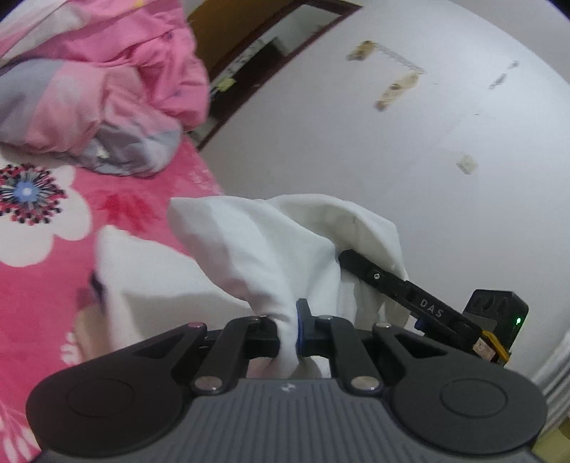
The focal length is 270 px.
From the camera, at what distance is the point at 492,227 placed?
41.49 inches

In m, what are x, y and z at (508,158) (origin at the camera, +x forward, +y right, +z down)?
(1.032, 1.210, -0.457)

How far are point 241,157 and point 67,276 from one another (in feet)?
5.862

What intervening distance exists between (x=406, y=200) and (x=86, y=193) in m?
1.332

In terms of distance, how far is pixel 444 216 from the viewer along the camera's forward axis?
3.858 feet

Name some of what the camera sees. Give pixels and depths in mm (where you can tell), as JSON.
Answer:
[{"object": "pink bed", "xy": [118, 199], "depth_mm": 412}, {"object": "white cloth", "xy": [271, 256]}]

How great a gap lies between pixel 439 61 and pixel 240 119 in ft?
5.202

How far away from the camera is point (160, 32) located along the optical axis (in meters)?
0.563

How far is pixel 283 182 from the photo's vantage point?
1658 millimetres

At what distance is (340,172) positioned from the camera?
147.6 cm

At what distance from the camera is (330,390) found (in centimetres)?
5.7

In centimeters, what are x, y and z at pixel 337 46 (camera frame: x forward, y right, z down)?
(162.5, 38.0, -150.8)

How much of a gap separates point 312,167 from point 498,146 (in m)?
1.145

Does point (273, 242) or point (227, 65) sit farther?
point (227, 65)

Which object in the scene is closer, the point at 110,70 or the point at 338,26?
the point at 110,70

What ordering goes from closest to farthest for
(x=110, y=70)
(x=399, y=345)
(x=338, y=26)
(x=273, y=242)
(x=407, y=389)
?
1. (x=407, y=389)
2. (x=399, y=345)
3. (x=273, y=242)
4. (x=110, y=70)
5. (x=338, y=26)

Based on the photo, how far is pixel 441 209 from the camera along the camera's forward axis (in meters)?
1.185

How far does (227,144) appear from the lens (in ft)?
6.530
